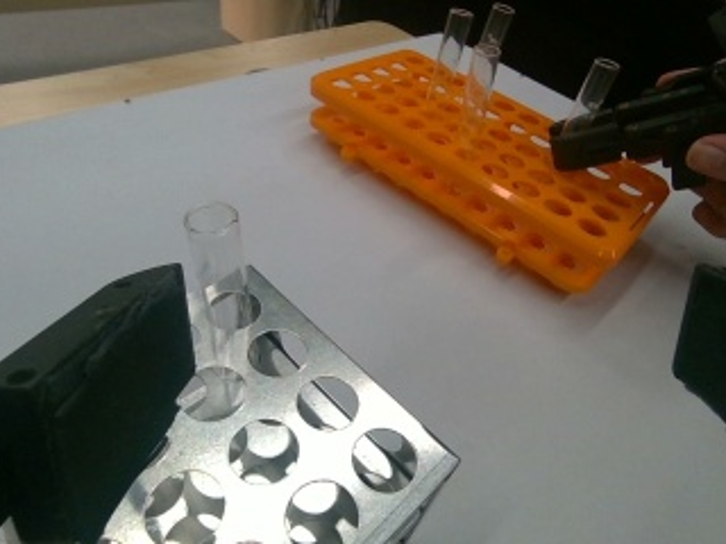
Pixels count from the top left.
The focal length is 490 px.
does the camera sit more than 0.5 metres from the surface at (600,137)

No.

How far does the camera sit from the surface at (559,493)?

Approx. 0.216 metres.

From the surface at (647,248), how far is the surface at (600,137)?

Approx. 0.114 metres.

